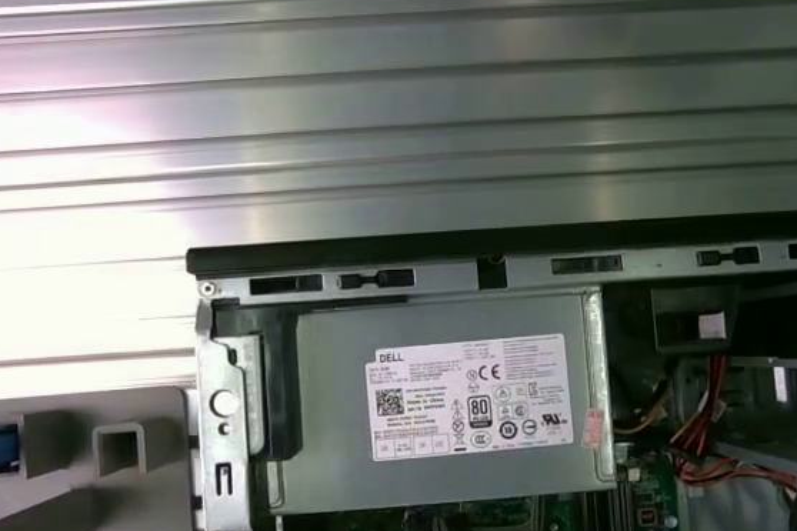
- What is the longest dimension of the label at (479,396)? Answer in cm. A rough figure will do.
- 8 centimetres
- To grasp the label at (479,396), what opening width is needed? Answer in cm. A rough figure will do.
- 4 centimetres
